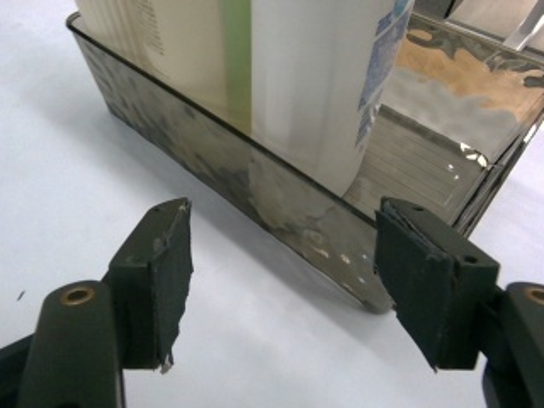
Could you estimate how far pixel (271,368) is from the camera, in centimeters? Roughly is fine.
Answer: It's about 19 centimeters away.
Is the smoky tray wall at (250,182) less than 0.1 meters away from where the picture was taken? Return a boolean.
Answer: False
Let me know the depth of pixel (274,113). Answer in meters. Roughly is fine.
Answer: 0.16 meters.
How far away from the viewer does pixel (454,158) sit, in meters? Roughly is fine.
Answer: Looks like 0.27 meters.
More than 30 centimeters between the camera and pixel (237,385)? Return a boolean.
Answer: False
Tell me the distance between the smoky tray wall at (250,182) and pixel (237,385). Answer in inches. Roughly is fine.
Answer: Estimated: 4 inches.
